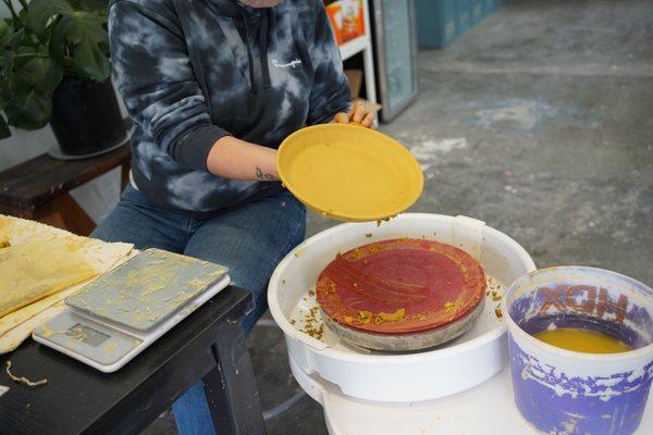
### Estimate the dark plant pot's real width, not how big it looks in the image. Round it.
0.2m

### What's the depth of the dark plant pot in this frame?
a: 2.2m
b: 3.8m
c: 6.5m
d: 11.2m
a

